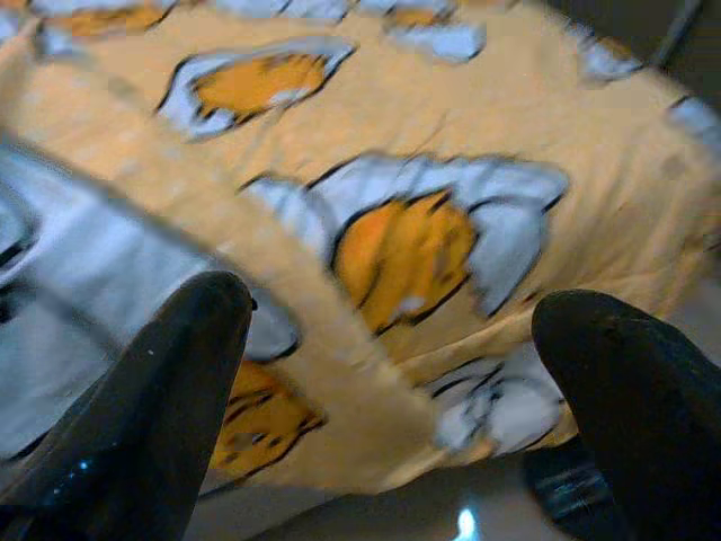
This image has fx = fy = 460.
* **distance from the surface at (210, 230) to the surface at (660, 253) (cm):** 48
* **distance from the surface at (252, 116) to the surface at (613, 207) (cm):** 36
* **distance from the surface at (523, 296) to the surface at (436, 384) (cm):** 13
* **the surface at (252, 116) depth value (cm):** 41
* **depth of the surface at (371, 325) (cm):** 39
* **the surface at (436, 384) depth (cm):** 47
